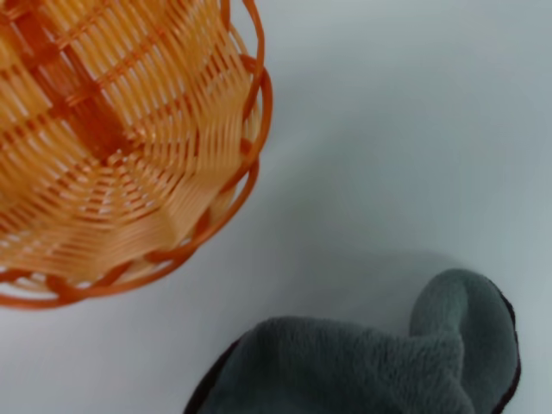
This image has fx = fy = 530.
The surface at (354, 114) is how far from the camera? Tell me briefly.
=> I'd estimate 305 millimeters.
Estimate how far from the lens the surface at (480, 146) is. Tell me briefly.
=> I'd say 305 millimeters.
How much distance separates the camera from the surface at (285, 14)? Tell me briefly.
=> 309 millimeters, roughly.
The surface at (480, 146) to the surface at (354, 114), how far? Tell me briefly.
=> That's roughly 74 millimeters.
